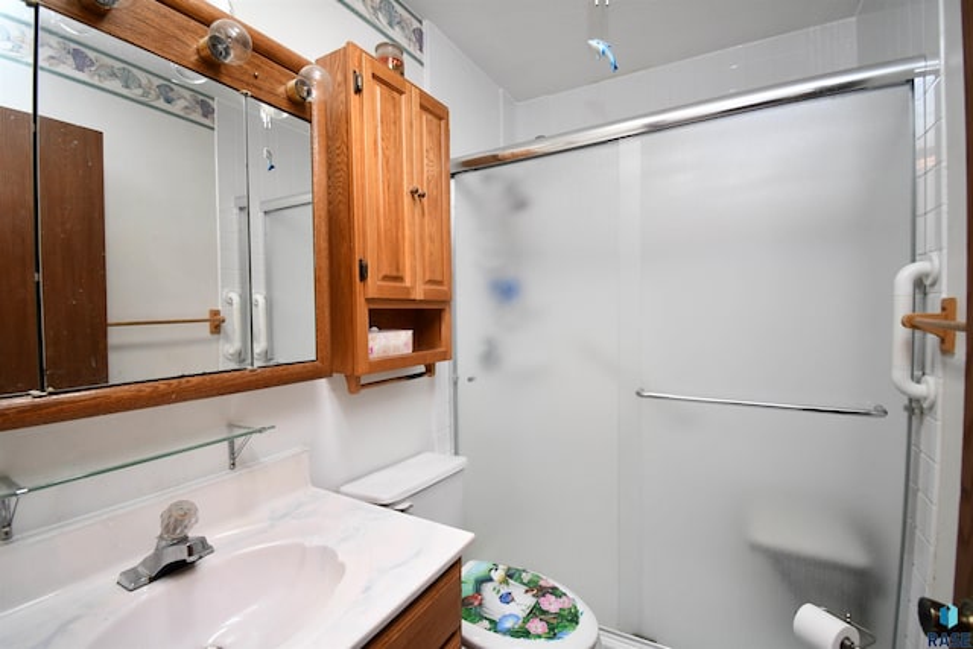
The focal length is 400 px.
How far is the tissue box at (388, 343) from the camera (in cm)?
123.4
